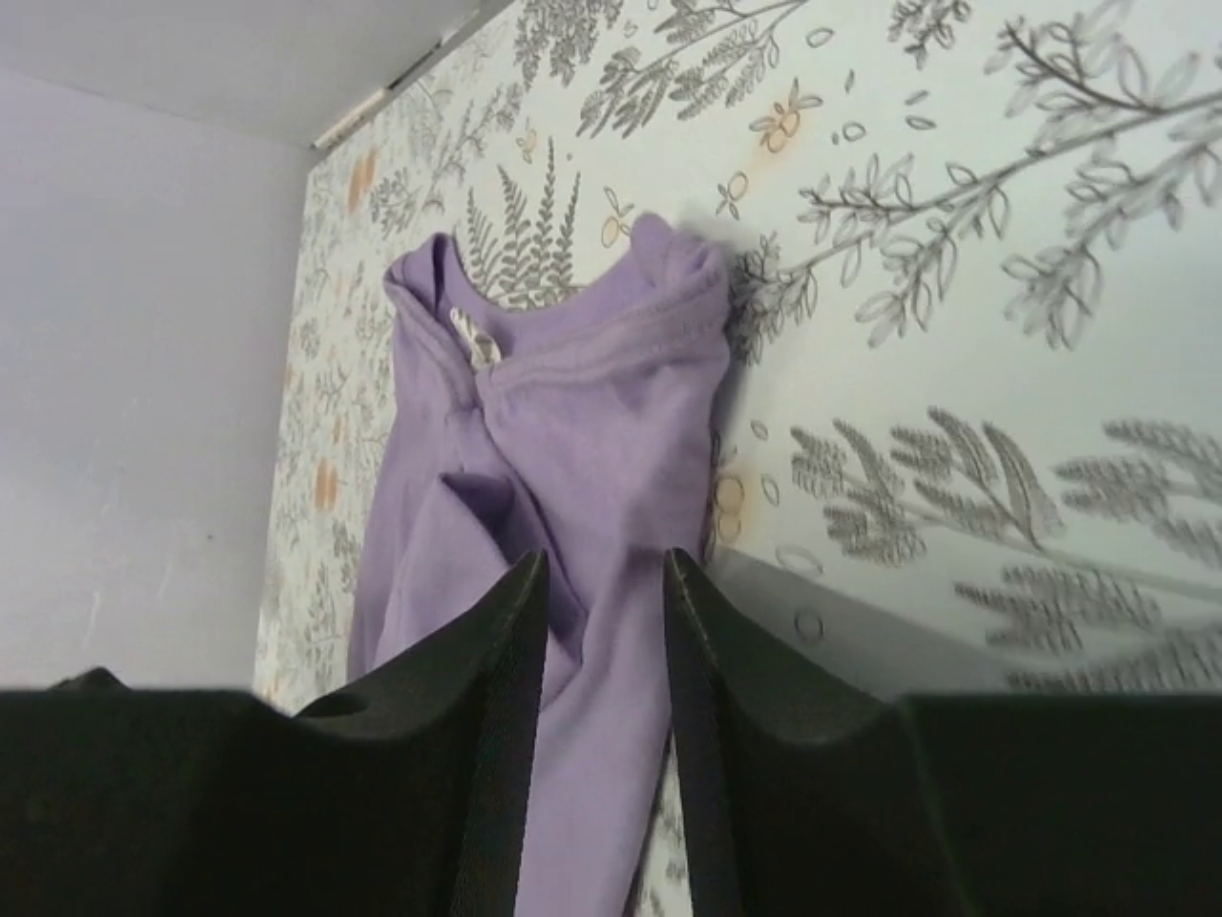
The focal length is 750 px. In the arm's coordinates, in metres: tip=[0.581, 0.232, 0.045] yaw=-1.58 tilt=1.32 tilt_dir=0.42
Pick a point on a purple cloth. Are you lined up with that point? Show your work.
Purple cloth: pixel (569, 447)
Spot straight below the gripper: (690, 568)
Offset right in the picture ≈ -0.036 m
Offset up in the picture ≈ 0.032 m
Picture right, in the arm's axes = (cos(yaw), sin(yaw)) = (cos(-1.58), sin(-1.58)) = (-0.009, -1.000)
Picture up, in the arm's axes = (-sin(yaw), cos(yaw)) = (1.000, -0.009)
Move = offset right × picture right + offset up × picture up = -0.036 × (-0.009, -1.000) + 0.032 × (1.000, -0.009) = (0.032, 0.036) m
Target = tip + move = (0.581, 0.232) + (0.032, 0.036) = (0.613, 0.268) m
Distance to move = √(0.032² + 0.036²) = 0.048 m
Lined up (within 0.02 m)? 0.048 ≥ 0.02, so no
